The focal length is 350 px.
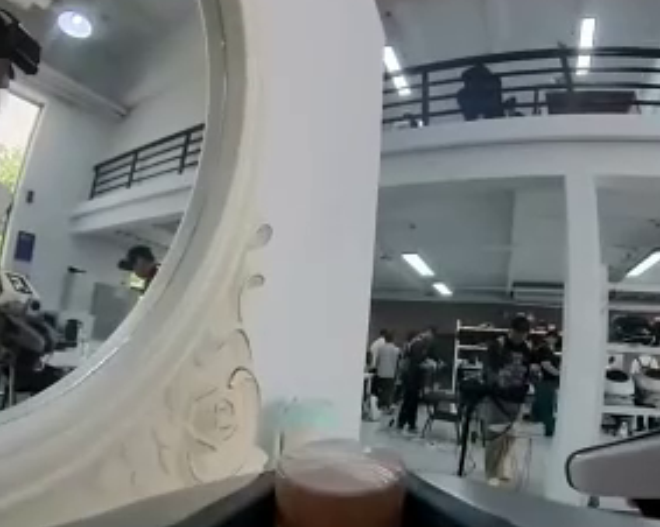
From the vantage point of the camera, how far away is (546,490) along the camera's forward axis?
1866 millimetres

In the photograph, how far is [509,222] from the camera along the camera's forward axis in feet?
11.403

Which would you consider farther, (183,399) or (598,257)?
(598,257)

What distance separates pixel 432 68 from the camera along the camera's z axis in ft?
10.421

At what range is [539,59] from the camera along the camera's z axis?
2.762 meters

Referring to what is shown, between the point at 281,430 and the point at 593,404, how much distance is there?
7.869 ft

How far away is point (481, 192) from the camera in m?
2.845

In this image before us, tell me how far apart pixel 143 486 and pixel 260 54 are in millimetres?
481

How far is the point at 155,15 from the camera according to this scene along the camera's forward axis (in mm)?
320

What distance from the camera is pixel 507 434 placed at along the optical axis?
2638 mm

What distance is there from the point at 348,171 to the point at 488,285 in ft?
13.954

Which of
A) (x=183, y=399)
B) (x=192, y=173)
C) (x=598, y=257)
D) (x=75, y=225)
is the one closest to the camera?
(x=75, y=225)

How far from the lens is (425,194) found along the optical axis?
10.189 ft

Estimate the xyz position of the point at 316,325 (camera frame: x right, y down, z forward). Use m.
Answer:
(-0.024, 0.104, 0.585)

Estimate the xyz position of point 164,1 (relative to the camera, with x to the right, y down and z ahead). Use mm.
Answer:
(-181, -293, 327)

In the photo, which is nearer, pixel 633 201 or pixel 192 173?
pixel 192 173

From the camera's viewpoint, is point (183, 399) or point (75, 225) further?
point (183, 399)

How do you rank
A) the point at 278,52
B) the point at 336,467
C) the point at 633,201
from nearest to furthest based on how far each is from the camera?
1. the point at 336,467
2. the point at 278,52
3. the point at 633,201

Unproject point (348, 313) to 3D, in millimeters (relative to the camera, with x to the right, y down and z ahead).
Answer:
(39, 106, 738)

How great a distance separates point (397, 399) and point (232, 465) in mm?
3928

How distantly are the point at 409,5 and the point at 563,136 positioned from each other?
283.5cm

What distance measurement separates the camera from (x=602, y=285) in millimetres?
2006

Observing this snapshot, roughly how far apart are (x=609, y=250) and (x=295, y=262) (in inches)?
173.63
